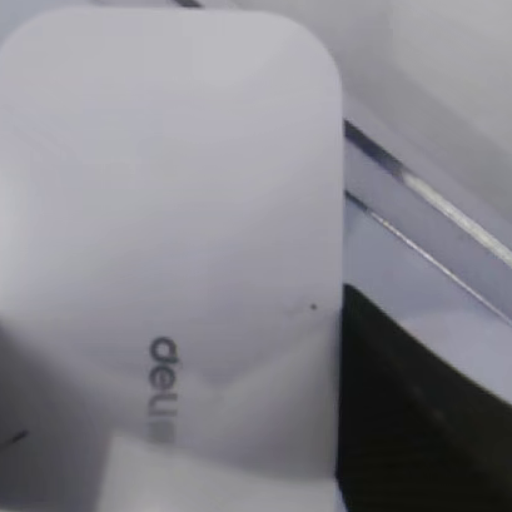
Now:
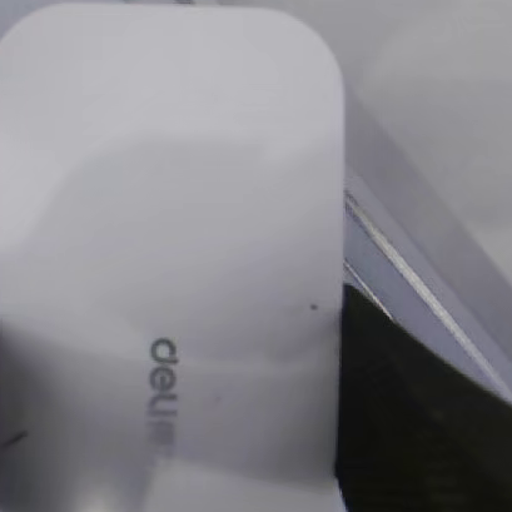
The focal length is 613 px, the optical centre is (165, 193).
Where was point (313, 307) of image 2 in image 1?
moved
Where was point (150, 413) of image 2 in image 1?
moved
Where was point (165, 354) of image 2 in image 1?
moved
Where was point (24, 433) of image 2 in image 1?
moved
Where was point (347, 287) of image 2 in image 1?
on the gripper
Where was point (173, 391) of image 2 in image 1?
moved
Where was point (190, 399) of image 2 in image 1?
moved
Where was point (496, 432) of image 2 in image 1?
on the gripper
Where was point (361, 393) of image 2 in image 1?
on the gripper
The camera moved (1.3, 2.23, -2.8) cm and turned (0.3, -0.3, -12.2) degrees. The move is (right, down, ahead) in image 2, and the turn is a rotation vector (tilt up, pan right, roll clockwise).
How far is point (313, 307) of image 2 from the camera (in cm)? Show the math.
Match in image 1: it moved, so can't triangulate
Depth ≈ 10.4 cm
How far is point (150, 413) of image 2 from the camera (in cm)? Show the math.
Match in image 1: it moved, so can't triangulate
Depth ≈ 10.6 cm
